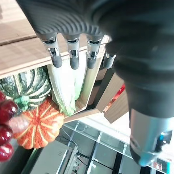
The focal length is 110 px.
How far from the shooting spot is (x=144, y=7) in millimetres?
42

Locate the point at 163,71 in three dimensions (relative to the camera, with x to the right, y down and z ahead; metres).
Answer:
(0.034, -0.007, 0.052)

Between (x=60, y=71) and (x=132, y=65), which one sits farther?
(x=60, y=71)

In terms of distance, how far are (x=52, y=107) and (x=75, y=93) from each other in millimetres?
111

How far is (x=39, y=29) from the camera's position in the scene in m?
0.087

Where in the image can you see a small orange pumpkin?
[38,124]

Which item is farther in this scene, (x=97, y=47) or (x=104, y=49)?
(x=104, y=49)

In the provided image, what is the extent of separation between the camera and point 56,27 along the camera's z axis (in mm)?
82

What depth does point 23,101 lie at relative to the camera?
30.3 centimetres

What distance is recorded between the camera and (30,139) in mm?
413

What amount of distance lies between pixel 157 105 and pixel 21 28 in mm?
296

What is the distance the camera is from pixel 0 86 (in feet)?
0.780

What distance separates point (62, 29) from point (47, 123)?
424mm

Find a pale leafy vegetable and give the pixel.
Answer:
(66, 88)

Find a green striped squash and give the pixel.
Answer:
(25, 85)

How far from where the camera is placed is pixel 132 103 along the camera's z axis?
70mm

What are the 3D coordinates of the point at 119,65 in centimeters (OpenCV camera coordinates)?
(1.7, -1.1, 6.3)

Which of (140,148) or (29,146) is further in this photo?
(29,146)

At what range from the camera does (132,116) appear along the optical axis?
0.251 ft

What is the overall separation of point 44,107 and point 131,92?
419 mm
